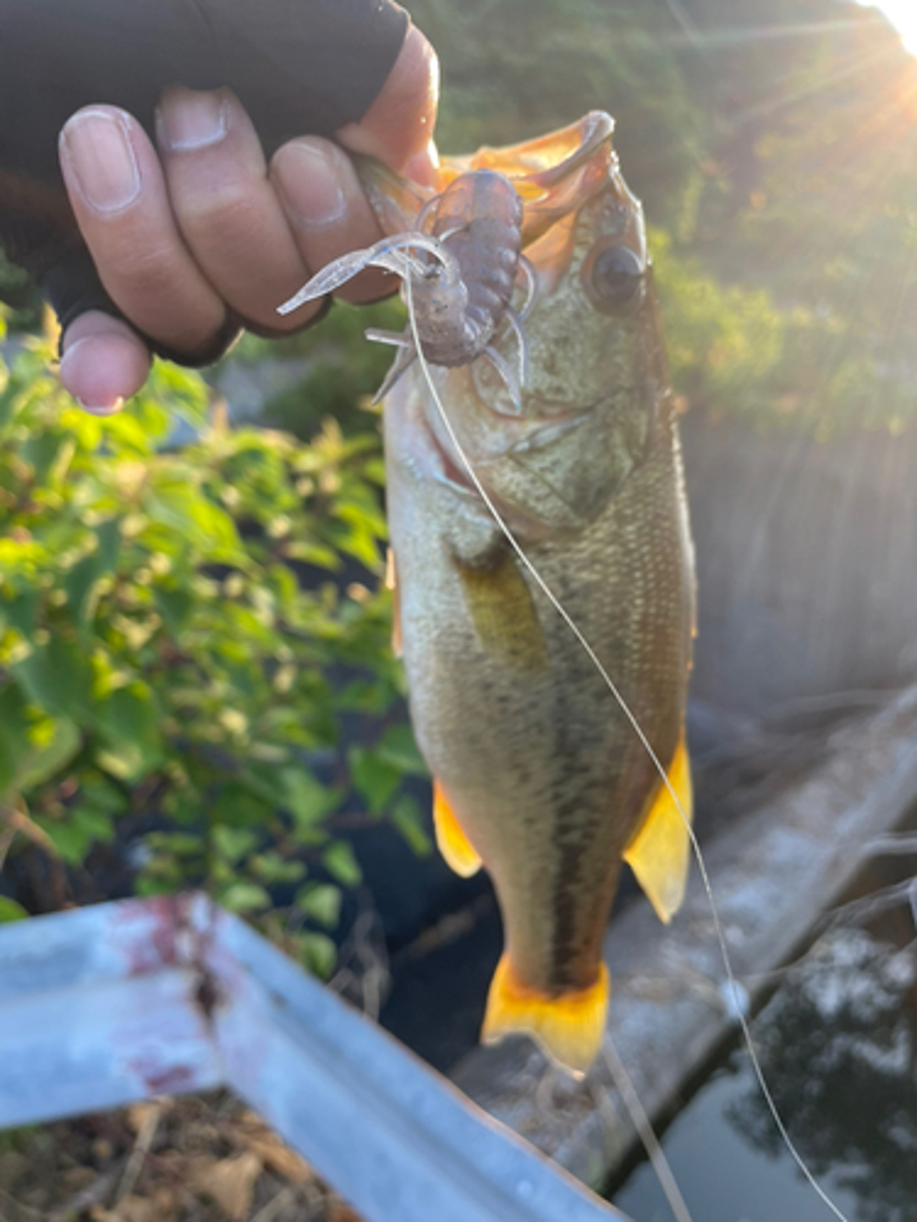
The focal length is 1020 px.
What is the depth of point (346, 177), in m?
0.348
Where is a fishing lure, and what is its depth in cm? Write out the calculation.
Location: (451, 277)
Edges: (377, 399), (517, 196)
Size in pixels = sqrt((517 - 377)^2 + (399 - 196)^2) = 247 px
True size ≈ 6.5 cm
Depth = focal length * true size / size in pixels = 1020 * 6.5 / 247 = 26.8 cm
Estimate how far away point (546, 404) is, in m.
0.369
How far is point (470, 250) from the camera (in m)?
0.271
